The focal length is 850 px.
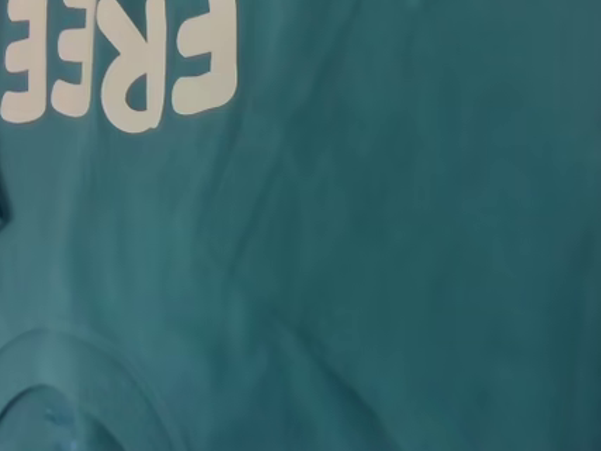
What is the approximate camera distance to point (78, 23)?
0.359 m

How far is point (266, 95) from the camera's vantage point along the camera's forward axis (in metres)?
0.284

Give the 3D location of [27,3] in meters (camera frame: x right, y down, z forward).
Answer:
(-0.116, -0.094, 0.383)

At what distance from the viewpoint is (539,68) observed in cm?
23.7

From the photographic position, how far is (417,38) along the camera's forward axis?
250 millimetres

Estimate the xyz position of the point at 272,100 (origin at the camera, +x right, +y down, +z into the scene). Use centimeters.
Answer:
(-0.9, -4.1, 28.3)

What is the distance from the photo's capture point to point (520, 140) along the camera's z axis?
0.241 m

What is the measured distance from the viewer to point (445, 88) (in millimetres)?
248

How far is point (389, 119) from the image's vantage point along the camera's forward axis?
0.259 m

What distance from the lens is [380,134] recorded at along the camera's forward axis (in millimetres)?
260

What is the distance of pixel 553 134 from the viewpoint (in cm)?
23.7

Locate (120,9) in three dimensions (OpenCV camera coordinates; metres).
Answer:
(-0.068, -0.082, 0.339)
